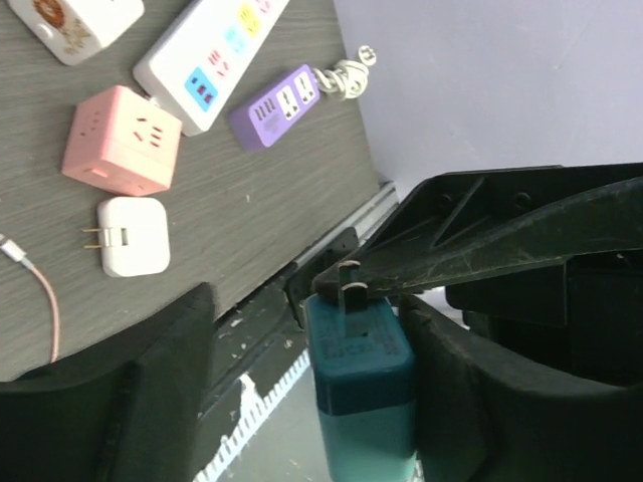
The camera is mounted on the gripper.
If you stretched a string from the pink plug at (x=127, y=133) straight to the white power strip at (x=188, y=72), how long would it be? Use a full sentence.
The estimated distance from the white power strip at (x=188, y=72) to the pink plug at (x=127, y=133) is 12.1 centimeters.
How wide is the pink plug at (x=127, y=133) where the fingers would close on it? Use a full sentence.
To fit around the pink plug at (x=127, y=133), the fingers should spread 7.7 centimeters.
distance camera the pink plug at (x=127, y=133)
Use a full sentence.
The depth of the pink plug at (x=127, y=133) is 30.8 centimeters.
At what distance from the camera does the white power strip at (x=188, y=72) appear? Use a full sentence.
From the lens, the white power strip at (x=188, y=72) is about 39.9 centimeters away.
